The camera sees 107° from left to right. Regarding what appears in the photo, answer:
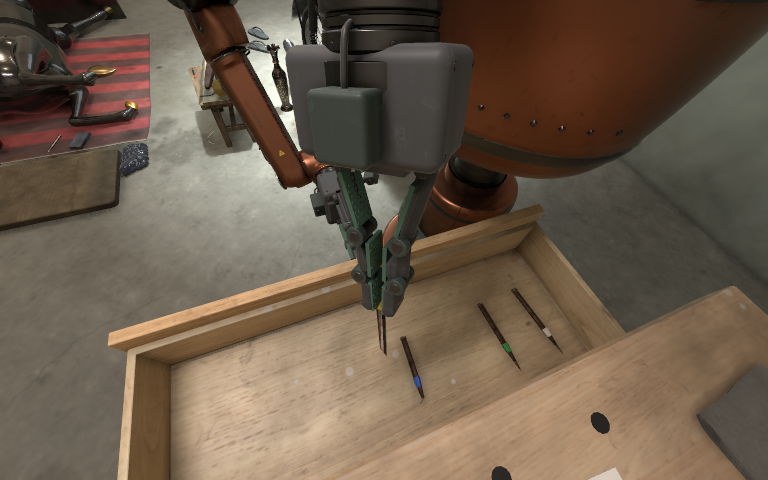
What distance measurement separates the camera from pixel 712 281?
142.8 centimetres

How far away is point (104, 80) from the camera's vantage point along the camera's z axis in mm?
2024

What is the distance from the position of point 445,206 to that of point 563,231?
4.168 feet

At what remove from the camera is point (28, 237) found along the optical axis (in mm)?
1328

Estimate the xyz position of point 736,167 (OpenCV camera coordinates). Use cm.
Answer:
(175.2, -36.0, 141.6)

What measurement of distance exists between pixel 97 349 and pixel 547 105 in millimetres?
1596

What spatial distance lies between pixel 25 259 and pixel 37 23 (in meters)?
1.829

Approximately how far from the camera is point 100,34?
7.790 ft

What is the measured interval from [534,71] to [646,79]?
0.095m

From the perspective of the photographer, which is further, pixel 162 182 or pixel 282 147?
pixel 162 182

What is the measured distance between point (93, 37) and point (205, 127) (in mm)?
1637

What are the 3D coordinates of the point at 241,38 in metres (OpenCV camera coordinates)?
(-0.244, -0.345, 0.487)

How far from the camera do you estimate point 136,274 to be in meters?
1.263

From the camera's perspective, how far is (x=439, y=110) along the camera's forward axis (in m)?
0.134

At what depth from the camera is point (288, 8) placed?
9.459 feet

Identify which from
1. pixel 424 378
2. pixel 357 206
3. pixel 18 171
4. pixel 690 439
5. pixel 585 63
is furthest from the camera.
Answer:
pixel 18 171

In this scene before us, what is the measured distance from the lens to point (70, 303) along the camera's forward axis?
117.8 centimetres

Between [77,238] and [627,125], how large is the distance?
1996 millimetres

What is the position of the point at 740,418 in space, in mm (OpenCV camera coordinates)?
(363, 182, 290)

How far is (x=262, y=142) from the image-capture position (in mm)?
563

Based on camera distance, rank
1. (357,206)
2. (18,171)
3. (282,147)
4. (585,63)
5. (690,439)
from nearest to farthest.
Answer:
(357,206) → (585,63) → (690,439) → (282,147) → (18,171)

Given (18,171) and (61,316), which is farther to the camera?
(18,171)

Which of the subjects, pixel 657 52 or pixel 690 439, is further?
pixel 690 439
